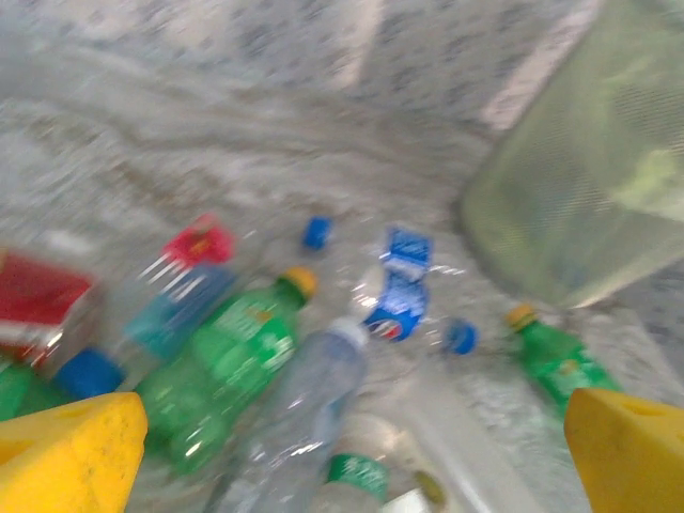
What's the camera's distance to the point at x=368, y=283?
33.2 centimeters
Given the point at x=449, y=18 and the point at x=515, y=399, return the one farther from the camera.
the point at x=449, y=18
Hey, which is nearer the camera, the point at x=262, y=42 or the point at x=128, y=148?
the point at x=128, y=148
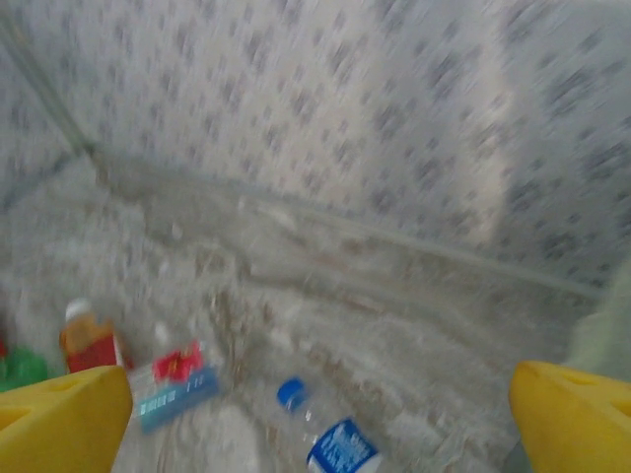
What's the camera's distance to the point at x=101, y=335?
43.3 centimeters
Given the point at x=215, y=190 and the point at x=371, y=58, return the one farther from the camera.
the point at x=215, y=190
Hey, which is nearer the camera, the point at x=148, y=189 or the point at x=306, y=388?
the point at x=306, y=388
